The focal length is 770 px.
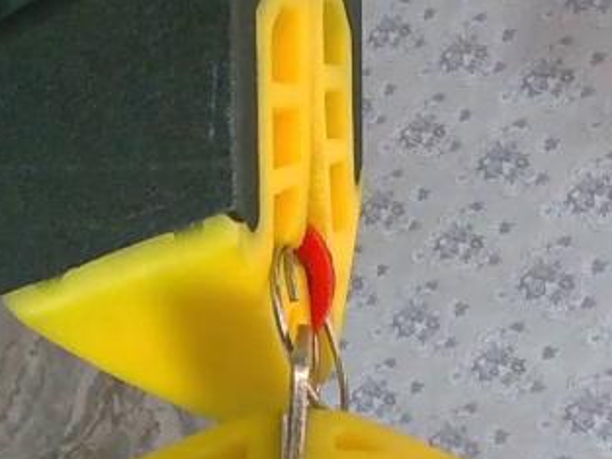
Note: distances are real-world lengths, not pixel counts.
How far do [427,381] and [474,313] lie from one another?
80 mm

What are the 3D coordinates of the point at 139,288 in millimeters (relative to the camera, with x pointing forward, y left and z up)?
(91, 20, -7)

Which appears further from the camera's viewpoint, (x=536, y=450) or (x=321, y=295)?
(x=536, y=450)

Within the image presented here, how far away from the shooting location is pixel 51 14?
0.290 ft

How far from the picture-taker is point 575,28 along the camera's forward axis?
27.70 inches

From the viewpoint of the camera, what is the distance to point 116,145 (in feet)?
0.289

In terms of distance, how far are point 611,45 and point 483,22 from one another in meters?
0.122

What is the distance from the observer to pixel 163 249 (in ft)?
0.288

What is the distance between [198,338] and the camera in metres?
0.098

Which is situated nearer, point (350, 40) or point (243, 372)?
point (243, 372)

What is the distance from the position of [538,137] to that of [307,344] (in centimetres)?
65.4

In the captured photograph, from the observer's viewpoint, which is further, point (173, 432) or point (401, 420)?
point (401, 420)

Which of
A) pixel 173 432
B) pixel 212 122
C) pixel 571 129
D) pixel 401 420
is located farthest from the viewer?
pixel 401 420

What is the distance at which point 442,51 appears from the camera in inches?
30.11

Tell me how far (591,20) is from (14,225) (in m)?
0.699

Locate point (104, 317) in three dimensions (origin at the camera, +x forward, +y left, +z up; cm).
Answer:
(9.5, 2.5, -1.1)

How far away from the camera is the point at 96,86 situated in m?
0.088

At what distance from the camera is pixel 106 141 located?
88mm

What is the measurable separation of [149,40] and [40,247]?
0.097ft

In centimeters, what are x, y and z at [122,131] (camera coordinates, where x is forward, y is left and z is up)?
(8.8, 2.1, 1.1)

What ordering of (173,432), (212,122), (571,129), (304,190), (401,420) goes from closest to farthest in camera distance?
(212,122), (304,190), (173,432), (571,129), (401,420)

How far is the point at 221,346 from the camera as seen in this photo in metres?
0.099
